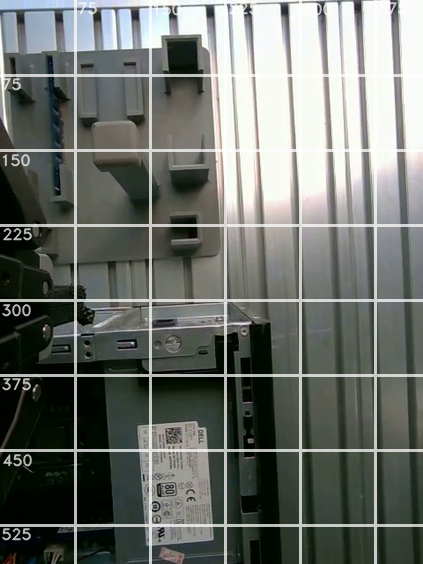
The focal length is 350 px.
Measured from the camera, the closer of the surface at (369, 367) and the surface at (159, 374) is the surface at (159, 374).
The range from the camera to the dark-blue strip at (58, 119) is thirty-five centimetres.
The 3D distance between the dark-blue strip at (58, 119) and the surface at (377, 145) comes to thirty-four centimetres.
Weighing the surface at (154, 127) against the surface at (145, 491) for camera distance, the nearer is the surface at (145, 491).
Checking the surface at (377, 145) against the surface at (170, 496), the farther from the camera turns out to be the surface at (377, 145).
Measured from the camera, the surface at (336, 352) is thirty-eight centimetres away.
